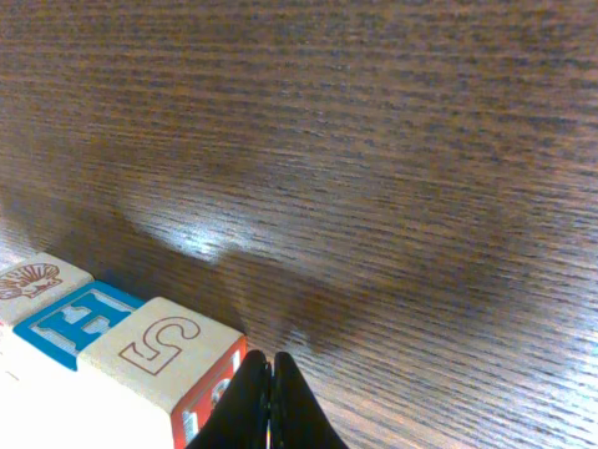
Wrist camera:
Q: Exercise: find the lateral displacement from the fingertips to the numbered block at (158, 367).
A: left by 2.5 cm
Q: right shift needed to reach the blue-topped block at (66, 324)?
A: no
